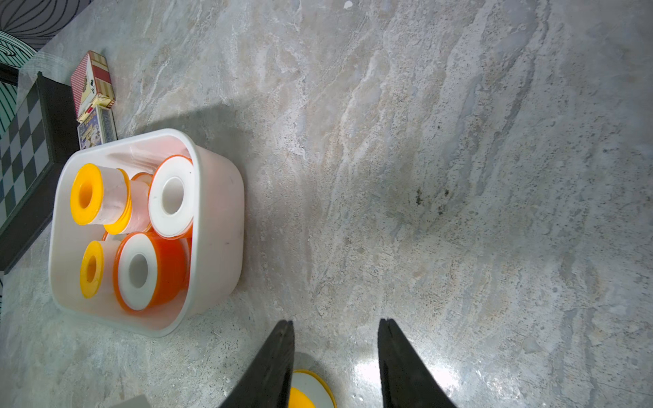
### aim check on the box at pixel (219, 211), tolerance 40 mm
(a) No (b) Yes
(a)

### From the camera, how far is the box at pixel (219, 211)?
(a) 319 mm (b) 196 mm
(b)

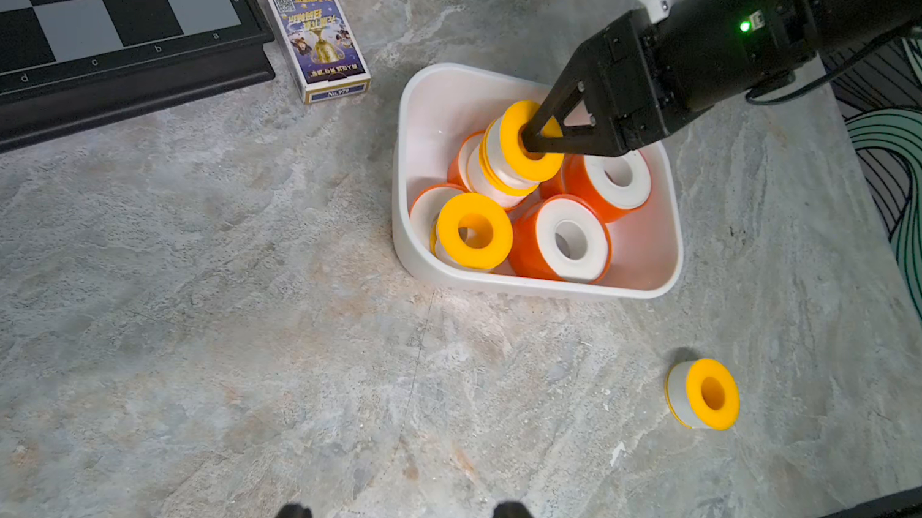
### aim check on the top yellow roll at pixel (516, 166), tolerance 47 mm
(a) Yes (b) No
(b)

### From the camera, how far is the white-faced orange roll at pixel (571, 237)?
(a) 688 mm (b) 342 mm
(b)

